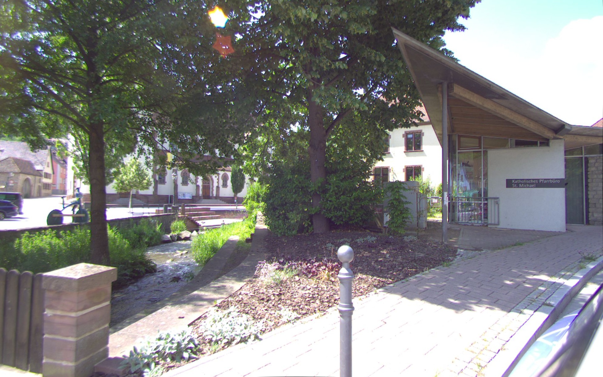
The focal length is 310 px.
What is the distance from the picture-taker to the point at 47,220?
14.9 metres

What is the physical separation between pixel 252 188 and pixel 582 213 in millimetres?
15997

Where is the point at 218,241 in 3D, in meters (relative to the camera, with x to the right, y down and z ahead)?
(-3.68, 2.56, 14.59)

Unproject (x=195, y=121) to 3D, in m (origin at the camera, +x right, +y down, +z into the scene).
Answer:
(-3.52, -2.10, 10.81)

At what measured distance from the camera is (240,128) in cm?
1307

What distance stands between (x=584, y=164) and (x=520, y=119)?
687 cm

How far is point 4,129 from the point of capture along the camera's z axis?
1226cm

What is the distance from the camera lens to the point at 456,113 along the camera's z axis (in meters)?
10.6

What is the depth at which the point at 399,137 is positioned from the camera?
3066 centimetres

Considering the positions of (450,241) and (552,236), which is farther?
(552,236)

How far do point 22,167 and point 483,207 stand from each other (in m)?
77.6

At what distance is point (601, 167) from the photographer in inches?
501

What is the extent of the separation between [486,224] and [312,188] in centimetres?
747

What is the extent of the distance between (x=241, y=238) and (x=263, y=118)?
570 centimetres

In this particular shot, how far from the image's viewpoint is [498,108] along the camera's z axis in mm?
8845

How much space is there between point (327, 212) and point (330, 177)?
1030 millimetres

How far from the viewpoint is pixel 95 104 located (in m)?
8.35

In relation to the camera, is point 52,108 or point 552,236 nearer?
point 552,236

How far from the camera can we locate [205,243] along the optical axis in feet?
50.4

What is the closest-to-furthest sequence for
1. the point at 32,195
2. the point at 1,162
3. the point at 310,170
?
1. the point at 310,170
2. the point at 1,162
3. the point at 32,195

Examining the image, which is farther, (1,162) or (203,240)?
(1,162)

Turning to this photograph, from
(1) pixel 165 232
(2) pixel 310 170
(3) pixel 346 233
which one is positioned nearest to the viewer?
(3) pixel 346 233

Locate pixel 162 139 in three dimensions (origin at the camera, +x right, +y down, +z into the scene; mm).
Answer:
(-5486, -1775, 12635)
